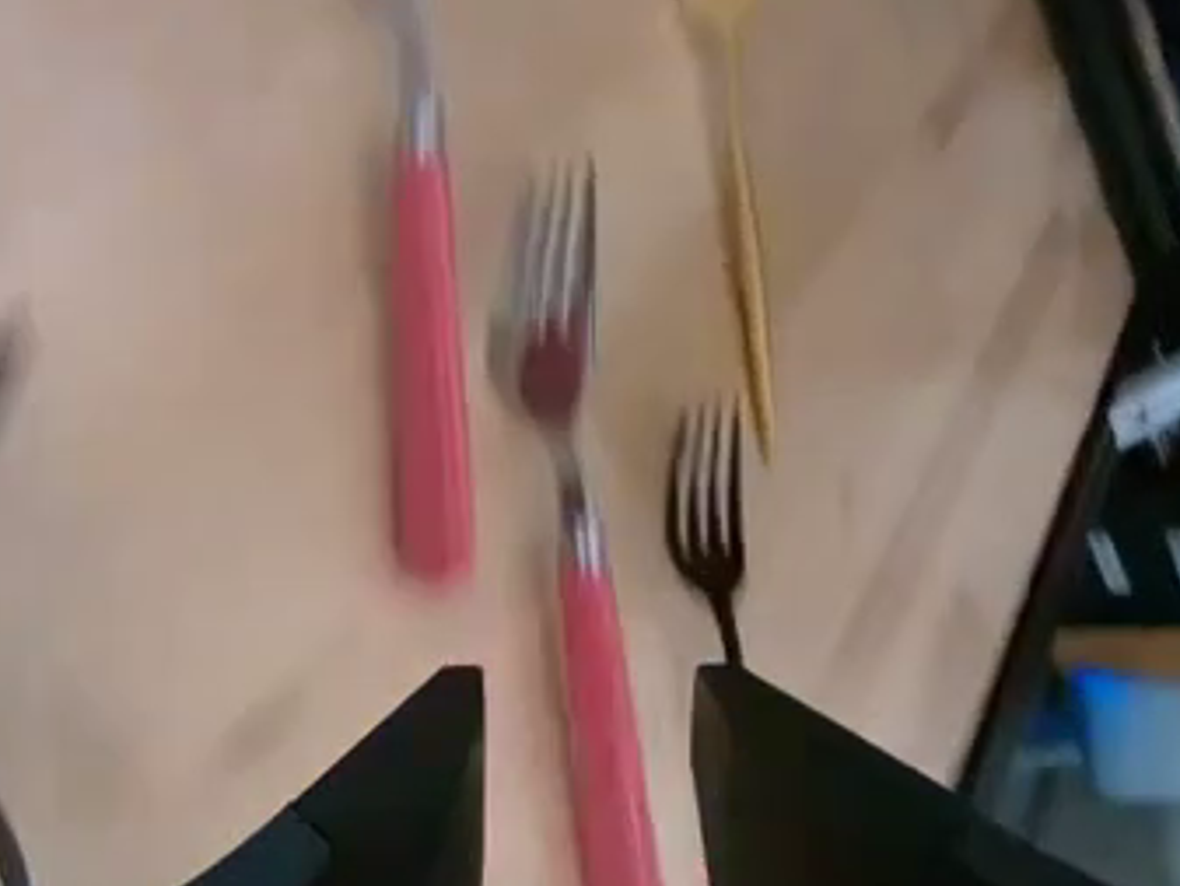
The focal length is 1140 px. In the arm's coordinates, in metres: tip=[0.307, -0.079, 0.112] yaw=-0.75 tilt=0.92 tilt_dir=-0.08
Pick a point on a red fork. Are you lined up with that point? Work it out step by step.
Red fork: at (579, 660)
Spot straight below the gripper: (42, 706)
Gap right in the image: about 0.126 m
Gap up in the image: about 0.011 m
Image right, in the arm's axes = (cos(yaw), sin(yaw)) = (cos(-0.75), sin(-0.75)) = (0.732, -0.682)
Image up, in the arm's axes = (-sin(yaw), cos(yaw)) = (0.682, 0.732)
Move = gap right * image right + gap up * image up = 0.126 * (0.732, -0.682) + 0.011 * (0.682, 0.732) = (0.100, -0.078) m
Target = tip + move = (0.307, -0.079) + (0.100, -0.078) = (0.407, -0.157) m
Length of the move = sqrt(0.100^2 + (-0.078)^2) = 0.127 m
Lined up (within 0.02 m)? 0.127 >= 0.02, so no
